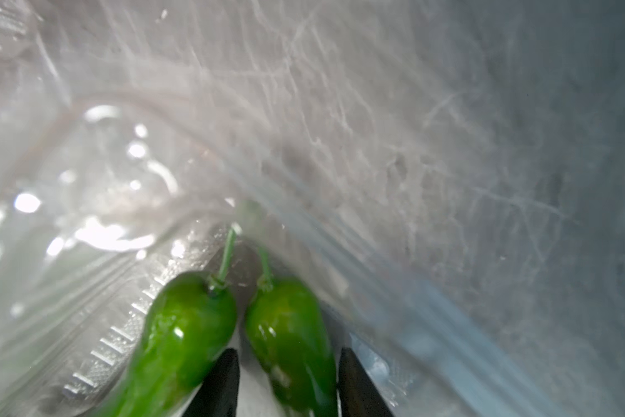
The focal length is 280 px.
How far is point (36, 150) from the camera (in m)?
0.090
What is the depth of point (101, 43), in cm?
8.4
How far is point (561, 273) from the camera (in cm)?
9.7
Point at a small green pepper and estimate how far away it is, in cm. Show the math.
Location: (285, 328)
Edges: (261, 365), (330, 344)
Span in the image = sqrt((330 - 261)^2 + (365 - 344)^2) = 72 px
Real span: about 2.1 cm
Distance from the camera = focal length * real span / span in the image = 280 * 2.1 / 72 = 8.2 cm
